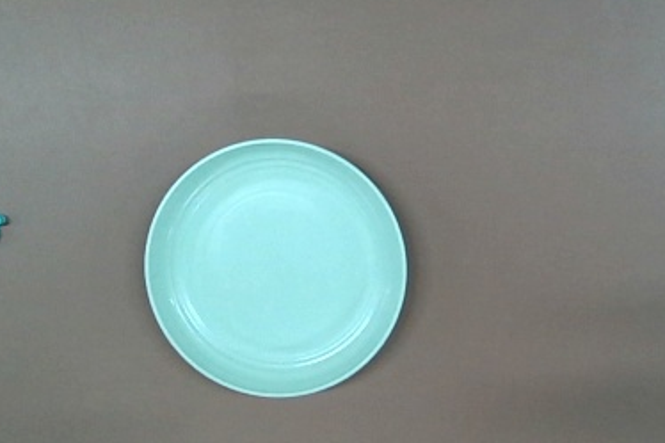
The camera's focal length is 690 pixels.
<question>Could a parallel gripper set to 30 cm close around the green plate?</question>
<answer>yes</answer>
